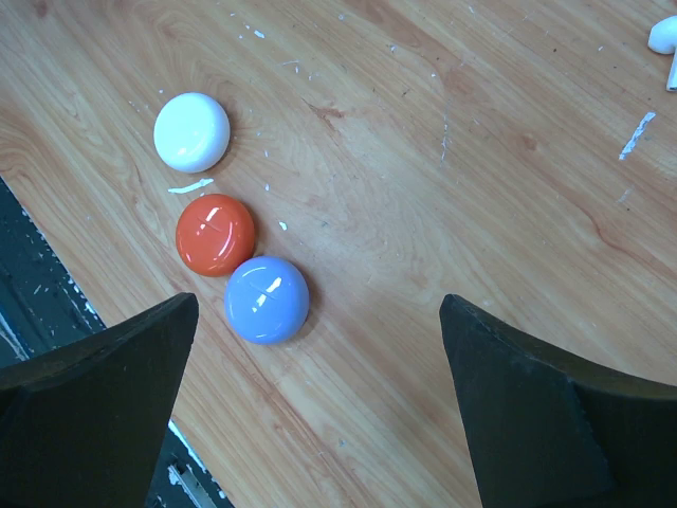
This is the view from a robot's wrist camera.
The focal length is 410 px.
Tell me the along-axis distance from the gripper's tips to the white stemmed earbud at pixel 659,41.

Around 4.6 in

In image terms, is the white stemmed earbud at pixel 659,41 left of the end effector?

No

